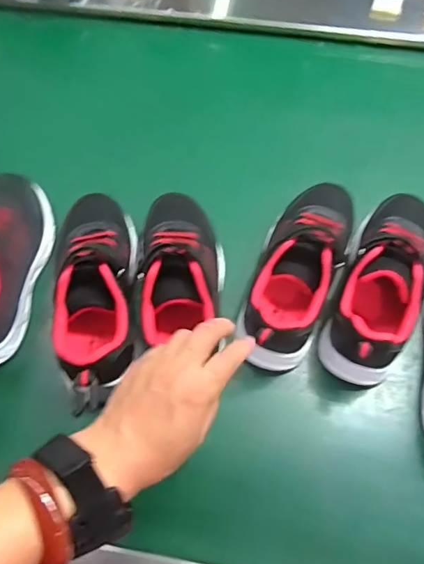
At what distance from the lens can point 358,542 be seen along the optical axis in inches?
16.77

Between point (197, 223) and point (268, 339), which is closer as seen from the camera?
point (268, 339)

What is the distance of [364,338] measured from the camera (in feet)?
1.395

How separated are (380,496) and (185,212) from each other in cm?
35.3

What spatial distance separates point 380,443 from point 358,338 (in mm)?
110

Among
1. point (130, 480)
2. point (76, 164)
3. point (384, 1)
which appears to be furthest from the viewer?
point (76, 164)

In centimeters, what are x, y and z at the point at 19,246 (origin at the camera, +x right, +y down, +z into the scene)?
(-20.8, -3.9, 50.8)

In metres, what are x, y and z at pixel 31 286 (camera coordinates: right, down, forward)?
(-0.204, 0.005, 0.534)

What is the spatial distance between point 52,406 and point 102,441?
0.258 metres

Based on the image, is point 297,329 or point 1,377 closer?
point 297,329

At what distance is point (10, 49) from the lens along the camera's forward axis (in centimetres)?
88.8

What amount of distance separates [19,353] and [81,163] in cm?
62.2

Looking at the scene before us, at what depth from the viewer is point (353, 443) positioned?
0.454 meters

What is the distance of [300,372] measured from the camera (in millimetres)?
488

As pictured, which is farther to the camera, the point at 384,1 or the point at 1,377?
the point at 384,1

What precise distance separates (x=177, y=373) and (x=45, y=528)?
11.7cm

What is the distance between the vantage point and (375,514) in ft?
1.407

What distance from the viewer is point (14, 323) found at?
1.630 ft

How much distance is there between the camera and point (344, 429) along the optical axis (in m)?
0.461

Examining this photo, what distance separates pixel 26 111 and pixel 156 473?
0.863 meters

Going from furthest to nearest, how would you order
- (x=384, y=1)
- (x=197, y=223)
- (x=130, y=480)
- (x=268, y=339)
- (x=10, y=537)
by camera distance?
(x=384, y=1), (x=197, y=223), (x=268, y=339), (x=130, y=480), (x=10, y=537)

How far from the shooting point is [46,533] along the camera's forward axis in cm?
26.0

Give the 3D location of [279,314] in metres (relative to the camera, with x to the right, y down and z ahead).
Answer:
(0.071, 0.034, 0.496)
